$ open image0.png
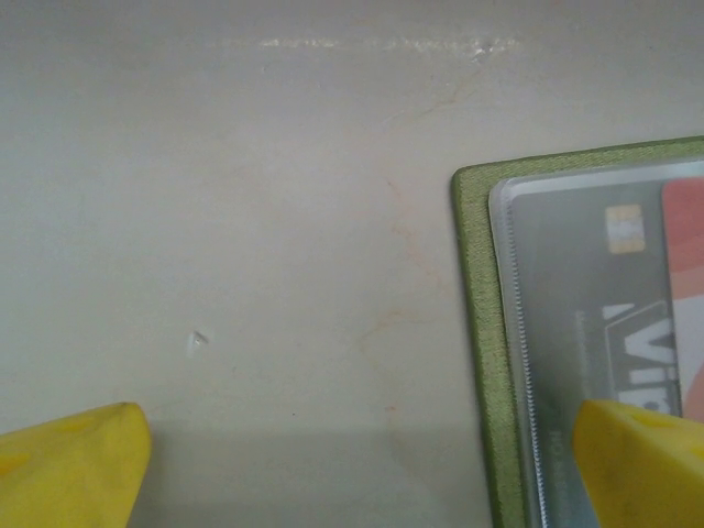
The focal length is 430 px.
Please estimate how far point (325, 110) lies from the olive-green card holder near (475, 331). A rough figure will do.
~7 cm
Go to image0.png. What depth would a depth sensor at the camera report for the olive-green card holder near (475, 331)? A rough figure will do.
~11 cm
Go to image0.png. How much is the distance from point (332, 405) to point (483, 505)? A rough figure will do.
~5 cm
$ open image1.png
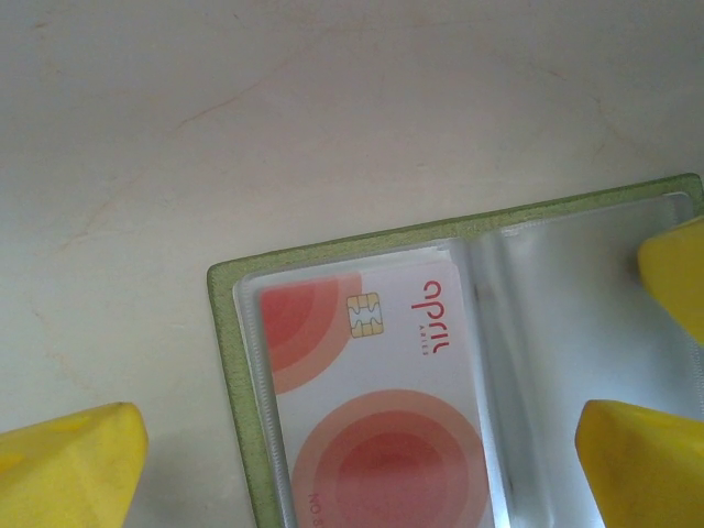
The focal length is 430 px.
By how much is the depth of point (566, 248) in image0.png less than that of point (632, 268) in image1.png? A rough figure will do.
3 cm
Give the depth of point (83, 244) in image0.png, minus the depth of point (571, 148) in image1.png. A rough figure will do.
-3 cm
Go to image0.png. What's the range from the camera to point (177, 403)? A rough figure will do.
~11 cm
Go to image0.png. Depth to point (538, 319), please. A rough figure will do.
~11 cm
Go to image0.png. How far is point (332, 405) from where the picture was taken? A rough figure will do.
~11 cm
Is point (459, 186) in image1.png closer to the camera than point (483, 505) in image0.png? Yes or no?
no
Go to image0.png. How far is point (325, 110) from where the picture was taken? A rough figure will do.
~11 cm
